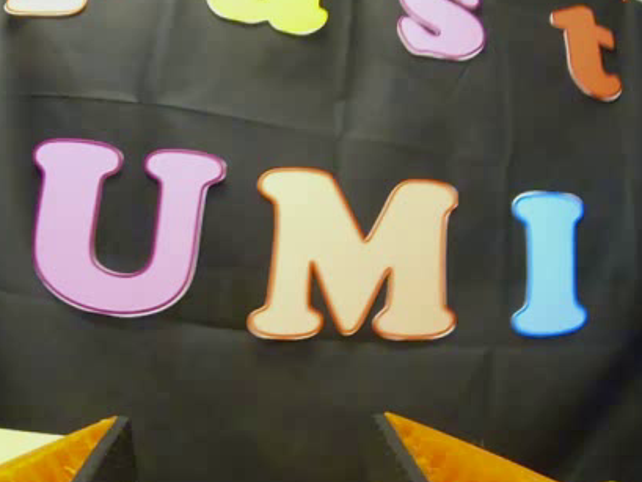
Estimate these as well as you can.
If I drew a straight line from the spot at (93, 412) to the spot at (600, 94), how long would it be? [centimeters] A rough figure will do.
110 cm
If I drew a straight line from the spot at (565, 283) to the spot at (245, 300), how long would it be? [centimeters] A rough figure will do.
54 cm
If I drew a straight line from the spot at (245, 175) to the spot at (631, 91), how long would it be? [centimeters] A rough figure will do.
79 cm
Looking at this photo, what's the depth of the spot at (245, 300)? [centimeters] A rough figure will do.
Its depth is about 72 cm.
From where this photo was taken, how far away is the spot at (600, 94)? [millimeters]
Depth: 838 mm.
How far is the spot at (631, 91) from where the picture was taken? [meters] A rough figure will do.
It's 0.83 m away.
